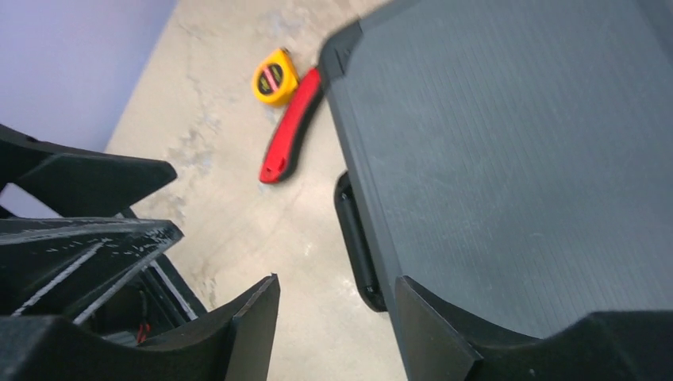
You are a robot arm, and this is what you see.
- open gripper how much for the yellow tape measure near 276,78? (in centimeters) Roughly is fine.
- 6 centimeters.
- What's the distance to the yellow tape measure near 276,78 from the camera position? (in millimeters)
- 406 millimeters.
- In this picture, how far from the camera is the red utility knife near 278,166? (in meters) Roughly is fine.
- 0.39 meters.
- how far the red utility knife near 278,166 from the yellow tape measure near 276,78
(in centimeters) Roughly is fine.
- 11 centimeters.
